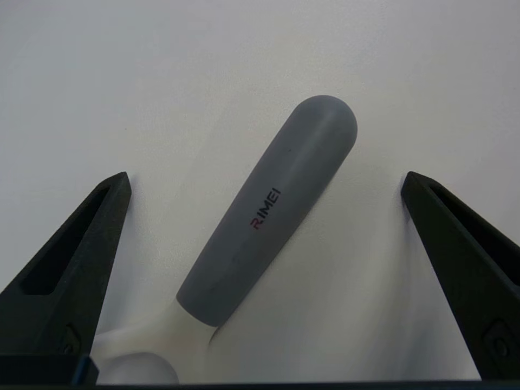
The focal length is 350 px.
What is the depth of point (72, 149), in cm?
14.1
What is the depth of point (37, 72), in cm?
14.6
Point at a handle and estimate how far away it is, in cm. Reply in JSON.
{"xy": [310, 147], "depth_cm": 11.4}
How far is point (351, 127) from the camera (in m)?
0.119
